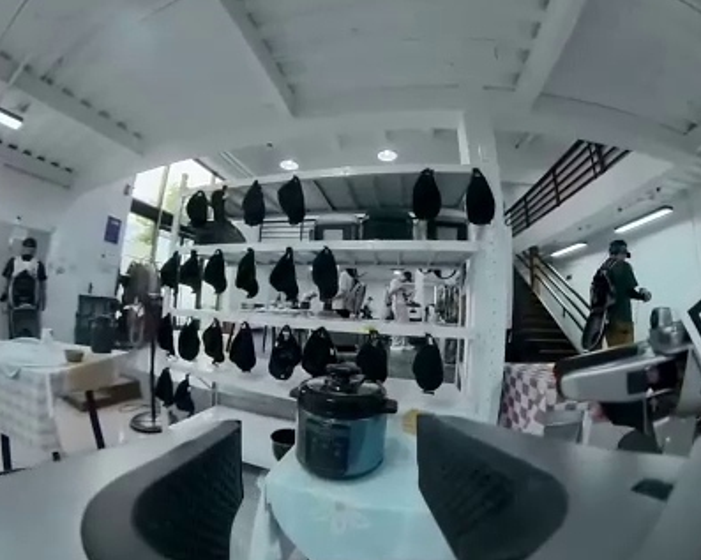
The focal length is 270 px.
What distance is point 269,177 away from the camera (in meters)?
1.523

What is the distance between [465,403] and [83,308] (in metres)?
5.008

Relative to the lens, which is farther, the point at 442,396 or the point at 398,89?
the point at 398,89

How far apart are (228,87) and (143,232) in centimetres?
398.8

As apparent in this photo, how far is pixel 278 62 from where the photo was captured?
171.6 centimetres

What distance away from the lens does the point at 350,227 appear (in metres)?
1.618

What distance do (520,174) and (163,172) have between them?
24.427 feet

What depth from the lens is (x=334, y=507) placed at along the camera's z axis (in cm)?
50.4

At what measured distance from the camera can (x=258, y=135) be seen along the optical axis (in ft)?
7.353

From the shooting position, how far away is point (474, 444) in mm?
62

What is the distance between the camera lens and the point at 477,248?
126.2cm

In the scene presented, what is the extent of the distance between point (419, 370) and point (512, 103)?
87.02 inches

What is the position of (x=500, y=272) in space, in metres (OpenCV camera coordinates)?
(0.965, -0.050, 1.611)

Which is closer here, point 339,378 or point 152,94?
point 339,378

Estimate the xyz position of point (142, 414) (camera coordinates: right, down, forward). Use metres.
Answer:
(-1.908, 1.235, 1.883)

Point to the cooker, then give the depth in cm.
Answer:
(343, 426), 58.4 cm

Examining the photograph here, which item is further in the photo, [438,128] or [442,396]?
[438,128]

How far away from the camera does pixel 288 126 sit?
2.172 meters
